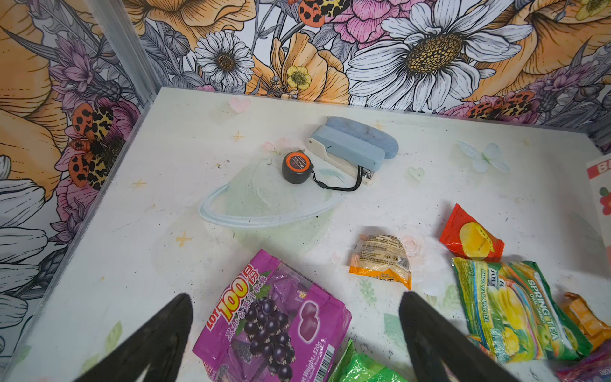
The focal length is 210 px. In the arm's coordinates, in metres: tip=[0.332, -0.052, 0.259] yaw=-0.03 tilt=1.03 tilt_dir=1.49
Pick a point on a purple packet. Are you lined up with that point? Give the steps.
Purple packet: at (274, 327)
Spot straight below the gripper: (282, 321)
Offset right in the image ≈ -0.010 m
Offset up in the image ≈ -0.005 m
Image right, in the arm's axes = (cos(yaw), sin(yaw)) = (cos(-0.03), sin(-0.03)) = (1.000, -0.030)
Image up, in the arm's axes = (-sin(yaw), cos(yaw)) = (0.030, 1.000)
Move = offset right * image right + offset up * image up = -0.010 * (1.000, -0.030) + (-0.005) * (0.030, 1.000) = (-0.010, -0.005) m
Target = tip + move = (0.332, -0.052) + (-0.010, -0.005) = (0.322, -0.057) m
Distance to move = sqrt((-0.010)^2 + (-0.005)^2) = 0.011 m
Lined up (within 0.02 m)? 0.011 < 0.02, so yes
